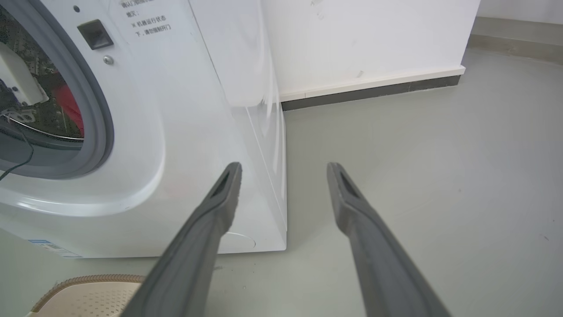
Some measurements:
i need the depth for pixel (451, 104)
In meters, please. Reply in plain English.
Maybe 0.750 metres.
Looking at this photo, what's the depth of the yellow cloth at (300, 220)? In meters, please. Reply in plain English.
I can't tell, because I don't see any yellow cloth.
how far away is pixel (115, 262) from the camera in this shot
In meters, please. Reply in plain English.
It's roughly 0.549 metres from the lens.
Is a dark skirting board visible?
Yes.
